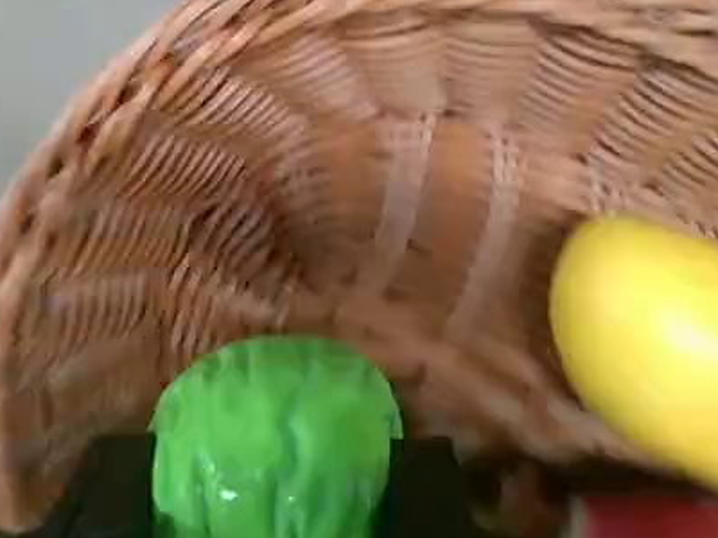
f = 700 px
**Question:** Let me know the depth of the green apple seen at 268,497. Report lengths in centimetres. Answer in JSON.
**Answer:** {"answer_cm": 11.5}

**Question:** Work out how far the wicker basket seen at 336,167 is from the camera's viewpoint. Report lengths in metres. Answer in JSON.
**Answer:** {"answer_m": 0.217}

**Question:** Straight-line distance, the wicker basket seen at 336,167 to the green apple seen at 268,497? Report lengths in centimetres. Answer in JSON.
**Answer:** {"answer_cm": 12.4}

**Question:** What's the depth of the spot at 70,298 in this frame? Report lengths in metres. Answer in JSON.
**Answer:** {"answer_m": 0.187}

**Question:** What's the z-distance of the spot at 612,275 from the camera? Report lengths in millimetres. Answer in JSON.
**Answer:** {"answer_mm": 180}

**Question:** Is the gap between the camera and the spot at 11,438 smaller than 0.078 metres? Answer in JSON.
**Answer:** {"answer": false}

